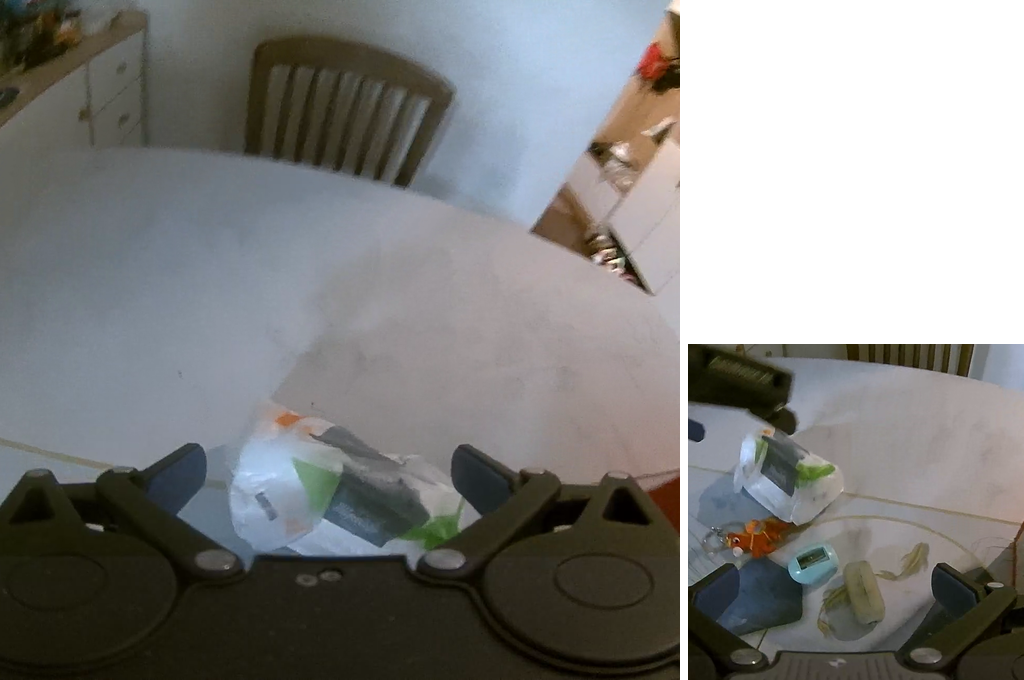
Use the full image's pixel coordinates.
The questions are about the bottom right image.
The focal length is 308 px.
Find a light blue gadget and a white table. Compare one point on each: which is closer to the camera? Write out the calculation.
Light blue gadget: at (813, 563), depth ≈ 22.7 cm
White table: at (941, 434), depth ≈ 35.2 cm
Comparison: 22.7 < 35.2
Answer: light blue gadget
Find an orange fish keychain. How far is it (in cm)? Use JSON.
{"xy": [757, 539], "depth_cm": 25.2}
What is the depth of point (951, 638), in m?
0.062
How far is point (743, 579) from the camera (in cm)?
24.0
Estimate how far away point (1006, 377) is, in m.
1.012
